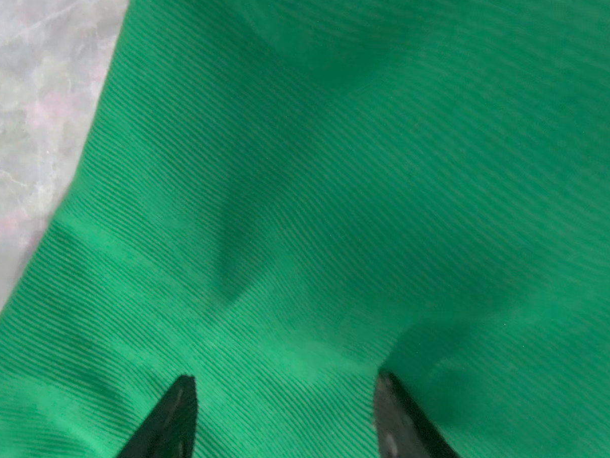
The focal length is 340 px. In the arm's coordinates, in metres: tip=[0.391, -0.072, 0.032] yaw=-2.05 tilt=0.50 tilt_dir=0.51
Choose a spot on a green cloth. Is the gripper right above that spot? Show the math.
Green cloth: at (412, 165)
Spot straight below the gripper: (291, 365)
Offset right in the picture: about 0.031 m
Offset up in the picture: about 0.060 m
Picture right, in the arm's axes = (cos(yaw), sin(yaw)) = (cos(-2.05), sin(-2.05)) = (-0.461, -0.887)
Picture up, in the arm's axes = (-sin(yaw), cos(yaw)) = (0.887, -0.461)
Move = offset right * picture right + offset up * picture up = 0.031 * (-0.461, -0.887) + 0.060 * (0.887, -0.461) = (0.039, -0.055) m
New position = tip + move = (0.391, -0.072) + (0.039, -0.055) = (0.430, -0.127) m
Length of the move = sqrt(0.039^2 + (-0.055)^2) = 0.067 m
Lined up (within 0.02 m)? 0.067 >= 0.02, so no
